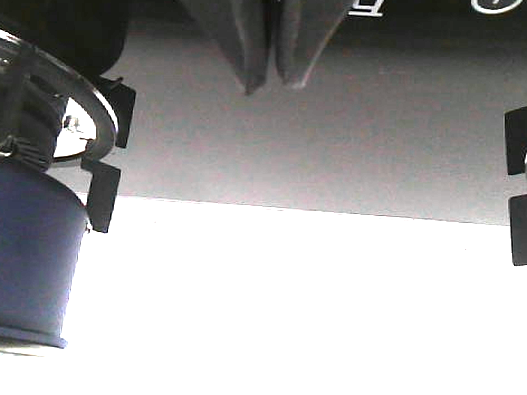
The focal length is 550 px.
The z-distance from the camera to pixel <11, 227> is 27.3cm.
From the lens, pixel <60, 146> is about 39.1cm away.
